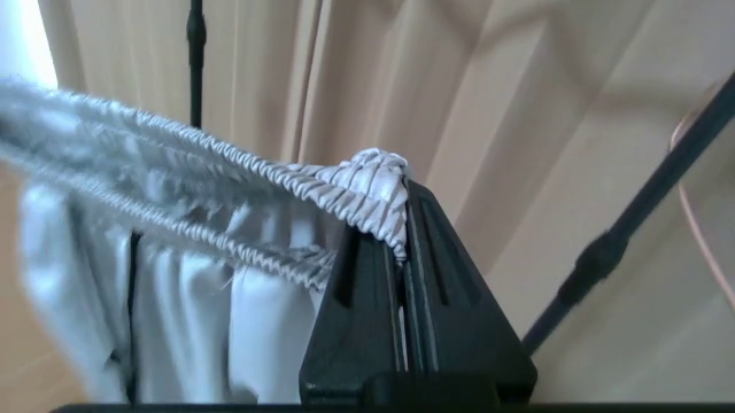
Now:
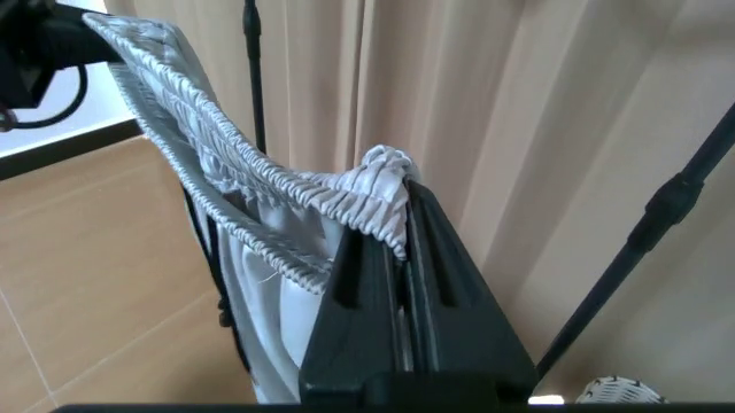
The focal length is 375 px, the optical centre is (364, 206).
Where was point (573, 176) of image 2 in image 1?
[511, 218]
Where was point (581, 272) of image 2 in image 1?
[513, 313]
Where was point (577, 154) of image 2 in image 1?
[515, 197]
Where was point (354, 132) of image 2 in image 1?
[298, 154]
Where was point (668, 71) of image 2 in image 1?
[600, 128]
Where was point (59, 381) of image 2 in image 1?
out of view
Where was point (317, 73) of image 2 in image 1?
[264, 90]
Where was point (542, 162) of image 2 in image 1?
[482, 202]
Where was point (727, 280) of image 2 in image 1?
[642, 329]
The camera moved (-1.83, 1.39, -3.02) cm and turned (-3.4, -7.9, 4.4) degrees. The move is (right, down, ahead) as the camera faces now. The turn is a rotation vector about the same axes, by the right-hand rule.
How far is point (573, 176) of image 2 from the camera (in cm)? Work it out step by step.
Match in image 1: (511, 218)
Lens distortion: small
Without the rotation = (511, 218) rotated by (3.4, 7.9, -4.4) degrees = (574, 182)
Disparity in y = 182 - 176 = 6 px, too small to triangulate
Depth by eye ~ 65.8 cm
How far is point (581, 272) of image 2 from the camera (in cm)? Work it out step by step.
Match in image 1: (513, 313)
Lens distortion: small
Without the rotation = (513, 313) rotated by (3.4, 7.9, -4.4) degrees = (582, 281)
Disparity in y = 281 - 272 = 9 px, too small to triangulate
Depth by eye ~ 74.5 cm
